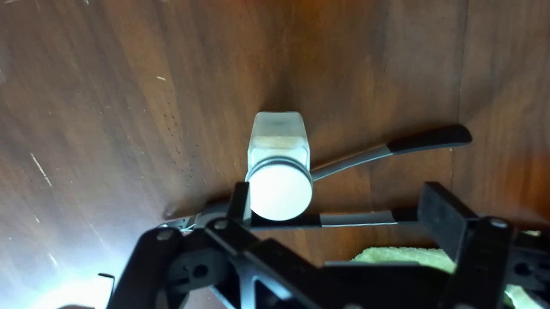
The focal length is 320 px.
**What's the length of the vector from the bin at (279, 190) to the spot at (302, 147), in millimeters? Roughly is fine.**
Can't see any bin

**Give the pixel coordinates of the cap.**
(280, 193)

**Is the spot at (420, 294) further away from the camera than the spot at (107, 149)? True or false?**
False

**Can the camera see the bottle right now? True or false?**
True

